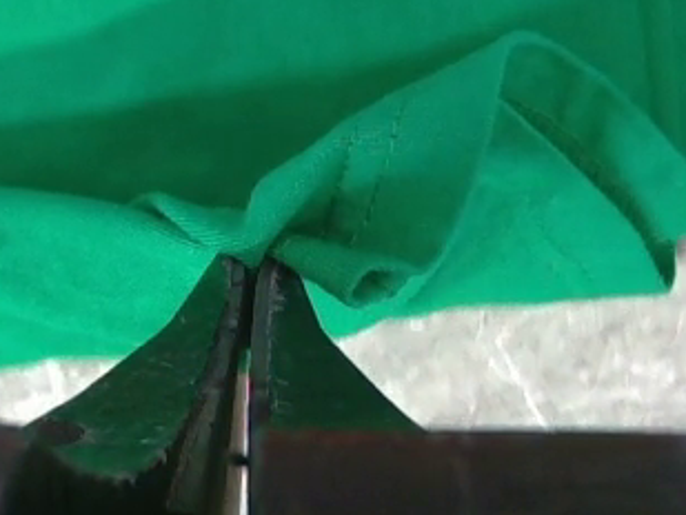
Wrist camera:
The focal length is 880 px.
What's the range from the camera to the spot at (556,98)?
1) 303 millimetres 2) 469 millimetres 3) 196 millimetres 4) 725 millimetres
3
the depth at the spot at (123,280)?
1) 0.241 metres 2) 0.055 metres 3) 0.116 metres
1
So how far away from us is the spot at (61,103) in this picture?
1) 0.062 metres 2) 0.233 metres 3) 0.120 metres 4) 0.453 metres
2
